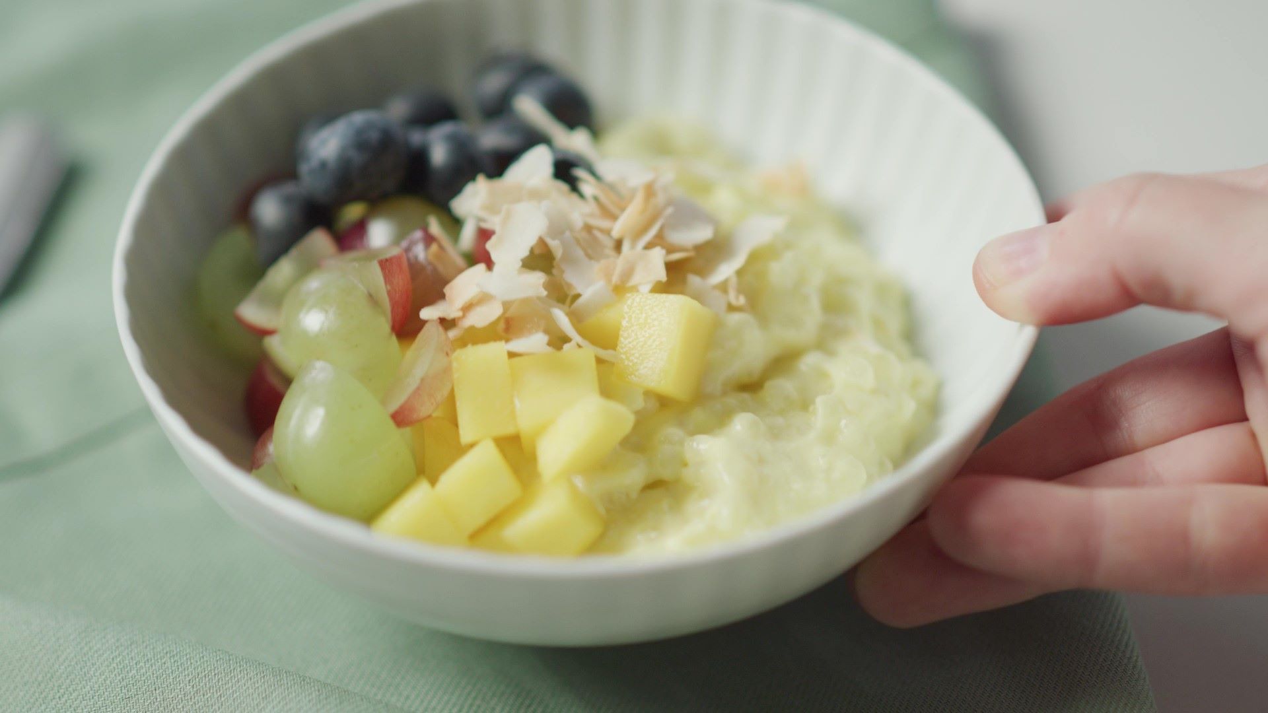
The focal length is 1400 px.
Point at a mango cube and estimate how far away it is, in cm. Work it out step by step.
Pixel: (547, 521)
Endpoints: (479, 537), (599, 513)
Apparent size = sqrt((599 - 479)**2 + (537 - 513)**2) = 122 px
Physical size ~ 1.5 cm
Depth = focal length * physical size / apparent size = 1400 * 1.5 / 122 = 17.2 cm
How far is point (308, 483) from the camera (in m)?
0.181
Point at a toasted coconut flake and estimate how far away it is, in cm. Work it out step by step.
Pixel: (555, 129)
Endpoints: (512, 99), (598, 156)
Apparent size = sqrt((598 - 512)**2 + (156 - 99)**2) = 103 px
Physical size ~ 1.7 cm
Depth = focal length * physical size / apparent size = 1400 * 1.7 / 103 = 23.1 cm
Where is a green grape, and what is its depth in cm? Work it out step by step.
Pixel: (340, 444)
Endpoints: (296, 378), (383, 508)
Apparent size = sqrt((383 - 296)**2 + (508 - 378)**2) = 156 px
Physical size ~ 2.0 cm
Depth = focal length * physical size / apparent size = 1400 * 2.0 / 156 = 17.9 cm
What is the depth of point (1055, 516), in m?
0.178
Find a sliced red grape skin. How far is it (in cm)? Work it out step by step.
Pixel: (282, 282)
Endpoints: (245, 326), (327, 231)
Apparent size = sqrt((327 - 245)**2 + (326 - 231)**2) = 125 px
Physical size ~ 1.9 cm
Depth = focal length * physical size / apparent size = 1400 * 1.9 / 125 = 21.3 cm
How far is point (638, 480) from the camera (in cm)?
18.3
